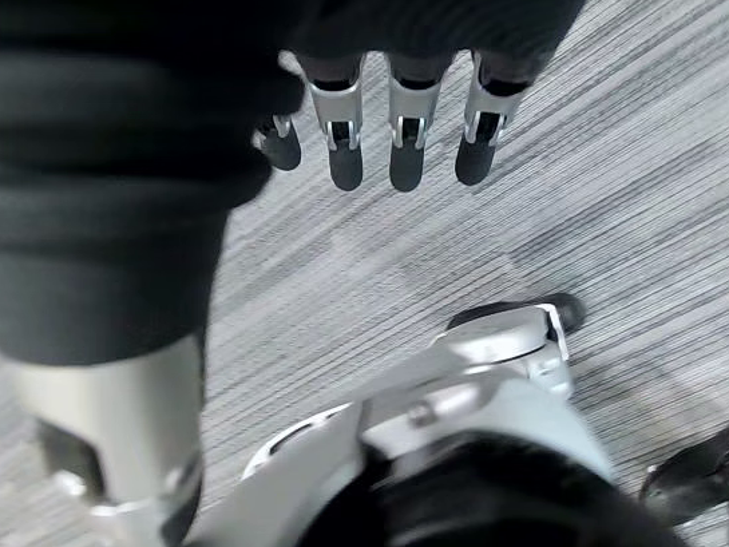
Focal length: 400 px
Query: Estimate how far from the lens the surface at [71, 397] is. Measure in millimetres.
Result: 65 millimeters
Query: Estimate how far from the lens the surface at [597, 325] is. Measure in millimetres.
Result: 553 millimeters
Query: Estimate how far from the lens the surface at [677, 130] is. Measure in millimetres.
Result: 505 millimeters
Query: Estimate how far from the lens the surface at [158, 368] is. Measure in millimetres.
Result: 68 millimeters
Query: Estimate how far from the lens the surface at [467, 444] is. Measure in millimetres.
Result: 142 millimeters
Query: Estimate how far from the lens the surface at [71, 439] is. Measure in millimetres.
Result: 68 millimeters
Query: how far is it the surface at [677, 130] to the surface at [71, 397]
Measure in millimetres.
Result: 657 millimeters
